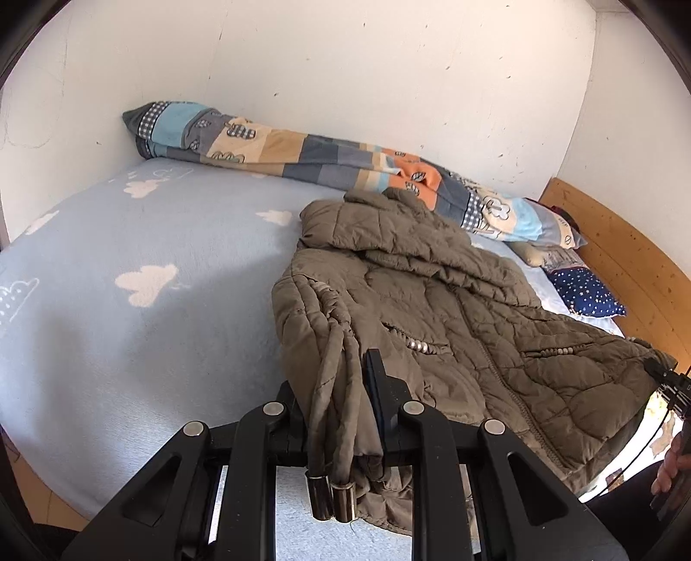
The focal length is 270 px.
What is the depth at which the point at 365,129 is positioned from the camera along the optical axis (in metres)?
1.143

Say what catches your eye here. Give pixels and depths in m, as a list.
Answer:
- light blue cloud-print bed sheet (128, 242): 0.333 m
- rolled patchwork blanket (302, 150): 0.741 m
- olive quilted jacket (453, 303): 0.396 m

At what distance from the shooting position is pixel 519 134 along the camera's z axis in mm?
1046

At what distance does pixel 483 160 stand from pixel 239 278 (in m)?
1.399

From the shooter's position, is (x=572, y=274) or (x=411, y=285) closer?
(x=411, y=285)

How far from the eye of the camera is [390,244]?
415 mm

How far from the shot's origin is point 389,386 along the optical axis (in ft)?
0.296

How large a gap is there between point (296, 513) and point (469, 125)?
152.8 cm

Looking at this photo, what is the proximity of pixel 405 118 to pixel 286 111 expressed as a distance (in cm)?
58.9

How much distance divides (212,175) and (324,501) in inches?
31.95

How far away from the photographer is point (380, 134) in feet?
3.792

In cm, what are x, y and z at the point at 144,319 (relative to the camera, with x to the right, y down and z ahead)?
(-23.2, 3.6, 24.5)

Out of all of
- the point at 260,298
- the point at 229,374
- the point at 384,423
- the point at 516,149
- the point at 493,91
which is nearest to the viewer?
the point at 384,423

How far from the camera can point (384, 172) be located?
0.790 meters

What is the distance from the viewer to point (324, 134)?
1171 mm

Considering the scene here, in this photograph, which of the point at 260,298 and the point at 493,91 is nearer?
the point at 260,298

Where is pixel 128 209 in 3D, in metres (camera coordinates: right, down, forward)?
(-0.460, -0.169, 0.409)

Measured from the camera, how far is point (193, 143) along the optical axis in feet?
2.076
